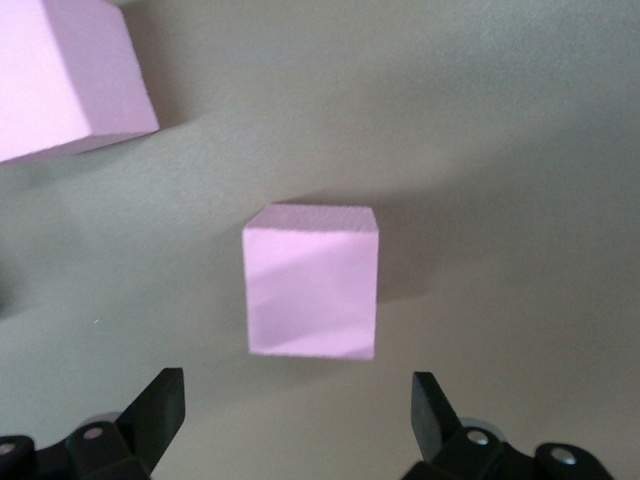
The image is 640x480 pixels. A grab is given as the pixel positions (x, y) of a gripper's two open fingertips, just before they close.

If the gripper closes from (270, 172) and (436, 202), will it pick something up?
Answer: No

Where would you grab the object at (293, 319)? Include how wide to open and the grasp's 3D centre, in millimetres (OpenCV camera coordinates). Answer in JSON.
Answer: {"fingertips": [[240, 272], [394, 276]], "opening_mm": 82, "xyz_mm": [-3, 16, 205]}

